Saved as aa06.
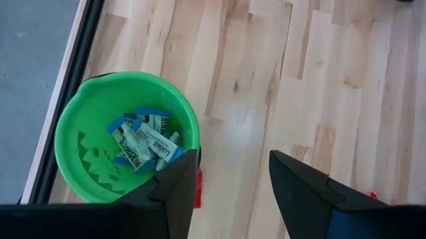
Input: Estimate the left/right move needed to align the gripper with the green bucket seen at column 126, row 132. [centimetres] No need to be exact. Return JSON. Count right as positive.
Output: {"right_cm": -14}
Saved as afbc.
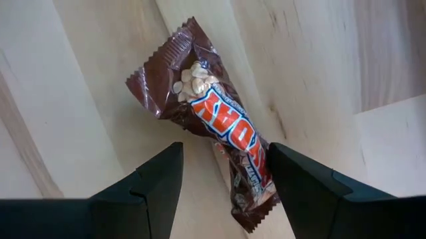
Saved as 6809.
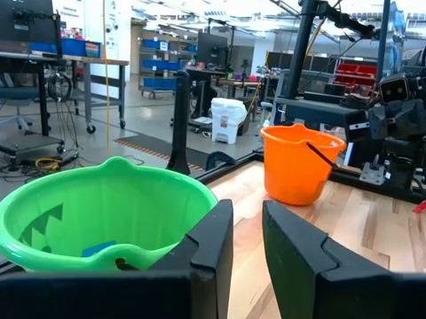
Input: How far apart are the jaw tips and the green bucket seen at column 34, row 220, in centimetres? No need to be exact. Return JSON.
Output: {"value_cm": 21}
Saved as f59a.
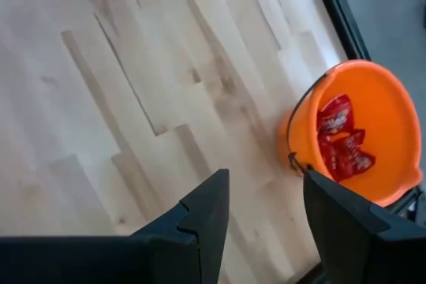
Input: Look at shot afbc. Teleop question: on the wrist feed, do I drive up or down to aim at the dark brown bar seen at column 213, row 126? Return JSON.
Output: {"value": "up"}
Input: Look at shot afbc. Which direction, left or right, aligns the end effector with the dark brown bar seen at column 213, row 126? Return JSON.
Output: {"value": "left"}
